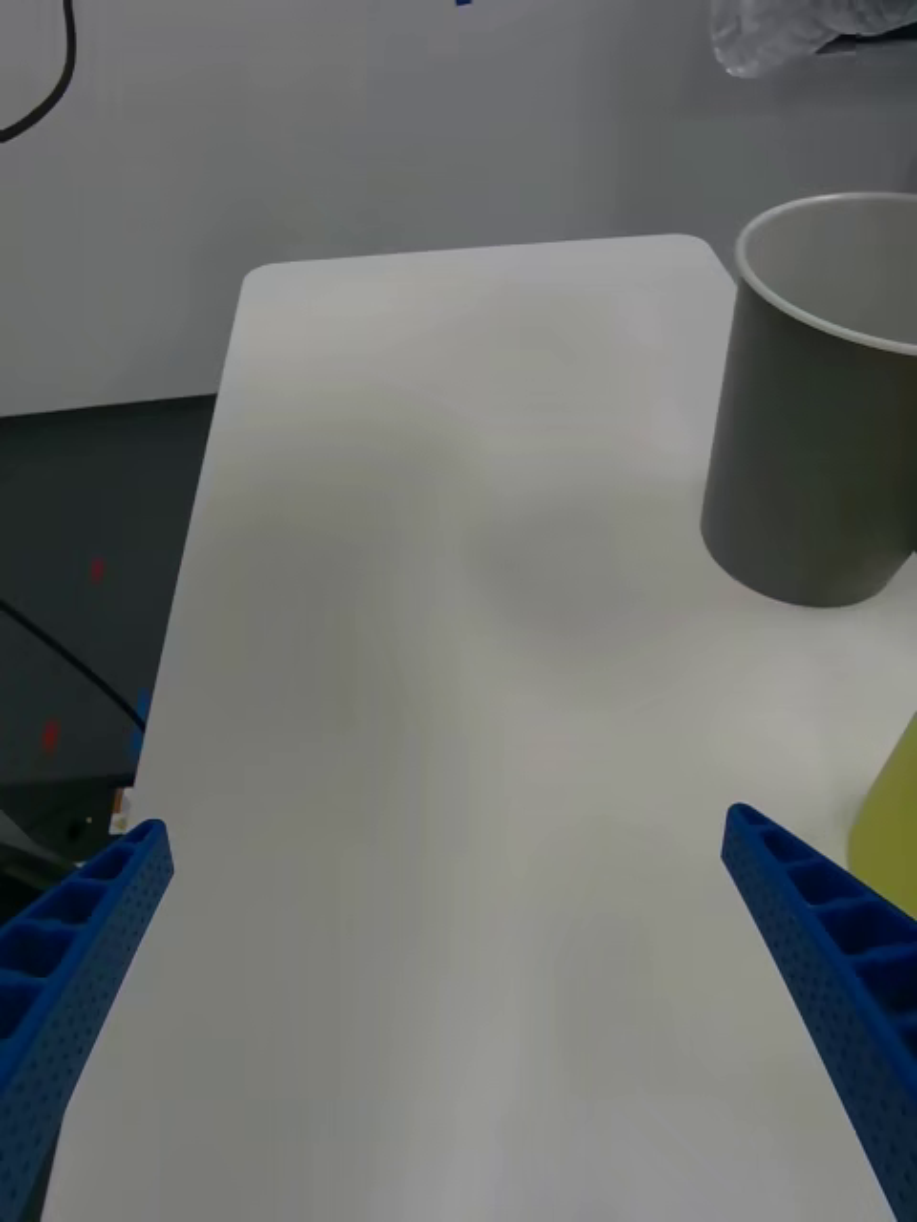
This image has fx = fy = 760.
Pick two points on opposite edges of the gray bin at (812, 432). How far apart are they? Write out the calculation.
Physical span ≈ 27.9 cm
Opposite edges: (809, 197), (809, 606)
Span in the image = 606 − 197 = 409 px
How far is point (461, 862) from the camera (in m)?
0.43
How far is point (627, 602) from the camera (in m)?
0.56
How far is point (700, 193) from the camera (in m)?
1.74
